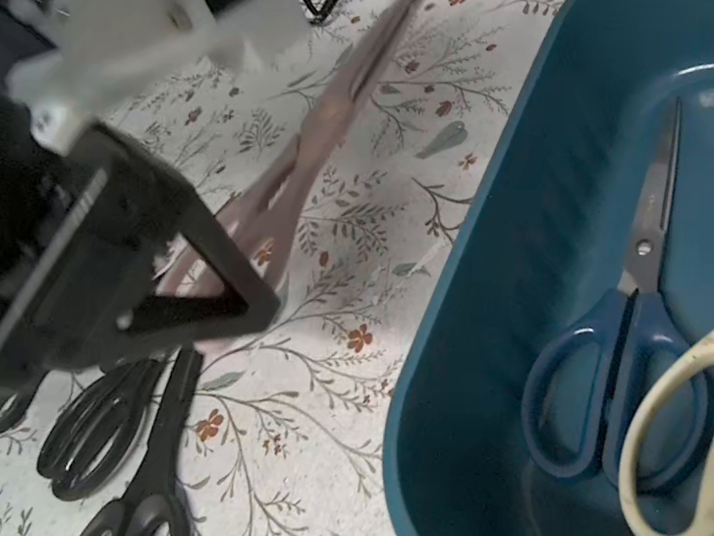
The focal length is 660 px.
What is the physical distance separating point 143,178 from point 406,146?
212 millimetres

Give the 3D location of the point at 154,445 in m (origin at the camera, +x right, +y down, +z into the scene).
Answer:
(-0.094, 0.081, 0.378)

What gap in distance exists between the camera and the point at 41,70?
0.733 ft

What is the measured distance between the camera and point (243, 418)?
361mm

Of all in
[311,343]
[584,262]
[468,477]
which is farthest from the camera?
[311,343]

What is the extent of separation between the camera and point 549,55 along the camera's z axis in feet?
0.83

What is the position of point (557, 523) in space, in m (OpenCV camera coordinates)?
(0.069, 0.082, 0.222)

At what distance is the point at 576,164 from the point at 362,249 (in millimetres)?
138

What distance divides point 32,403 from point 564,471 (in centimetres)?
36.8

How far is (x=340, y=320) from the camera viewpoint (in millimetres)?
352

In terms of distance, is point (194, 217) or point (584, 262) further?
point (584, 262)

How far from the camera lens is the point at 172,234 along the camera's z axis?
0.712 feet

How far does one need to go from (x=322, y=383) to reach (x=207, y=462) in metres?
0.07

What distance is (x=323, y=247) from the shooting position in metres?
0.39

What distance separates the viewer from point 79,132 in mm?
211

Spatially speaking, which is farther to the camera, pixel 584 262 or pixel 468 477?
pixel 584 262

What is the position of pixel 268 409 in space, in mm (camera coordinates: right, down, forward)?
(-38, 64, 353)

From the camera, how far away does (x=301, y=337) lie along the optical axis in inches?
14.38

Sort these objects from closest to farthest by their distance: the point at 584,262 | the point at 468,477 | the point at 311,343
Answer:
1. the point at 468,477
2. the point at 584,262
3. the point at 311,343

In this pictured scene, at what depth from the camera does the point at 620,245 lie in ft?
0.86

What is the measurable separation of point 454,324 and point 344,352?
0.400ft

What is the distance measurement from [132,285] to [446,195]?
0.595ft
